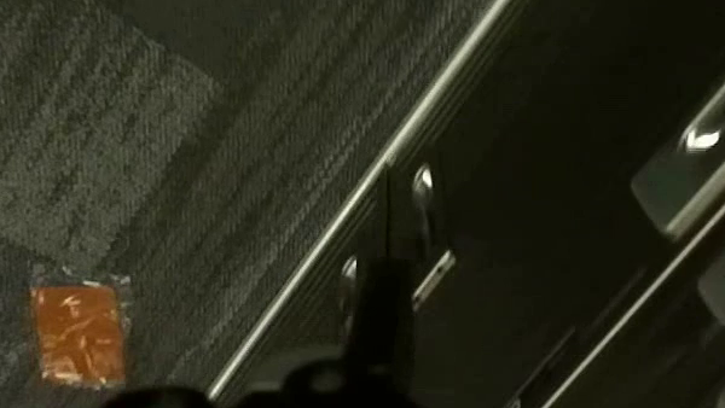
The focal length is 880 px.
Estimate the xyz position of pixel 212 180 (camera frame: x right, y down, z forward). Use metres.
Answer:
(-0.172, -0.027, 1.077)

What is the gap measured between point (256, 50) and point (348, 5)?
114 mm

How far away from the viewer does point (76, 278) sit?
1.129m

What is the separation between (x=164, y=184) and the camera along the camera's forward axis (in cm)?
108.1

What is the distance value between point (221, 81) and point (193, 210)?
0.162m

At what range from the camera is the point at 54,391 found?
3.898ft

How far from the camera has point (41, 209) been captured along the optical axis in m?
1.098

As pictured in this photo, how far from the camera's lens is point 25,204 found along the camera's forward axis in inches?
43.15

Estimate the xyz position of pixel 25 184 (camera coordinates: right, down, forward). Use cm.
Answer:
(-37.9, -2.1, 108.7)

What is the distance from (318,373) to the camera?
0.118 meters

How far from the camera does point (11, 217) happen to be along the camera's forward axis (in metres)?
1.103

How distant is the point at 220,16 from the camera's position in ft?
3.306

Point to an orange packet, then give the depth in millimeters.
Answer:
[79,334], 1157 millimeters

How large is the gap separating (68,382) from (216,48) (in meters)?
0.479

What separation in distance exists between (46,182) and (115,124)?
10.9 cm
